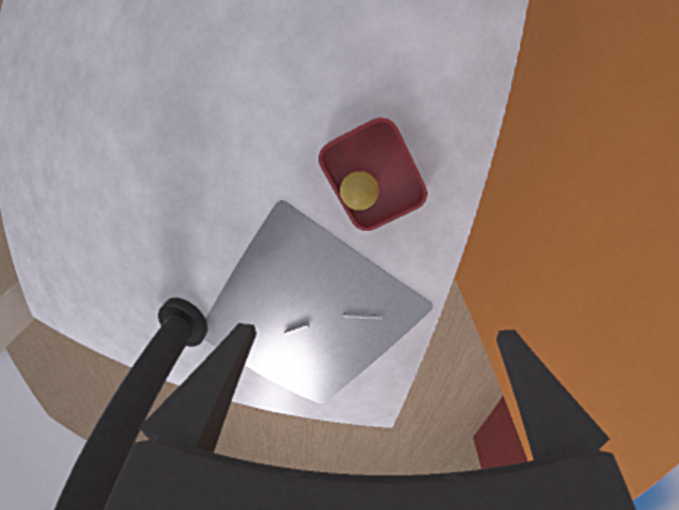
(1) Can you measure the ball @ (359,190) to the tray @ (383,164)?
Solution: Somewhere around 5.3 cm.
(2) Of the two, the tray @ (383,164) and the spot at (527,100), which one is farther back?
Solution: The spot at (527,100).
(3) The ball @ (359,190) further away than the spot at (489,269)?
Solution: Nope
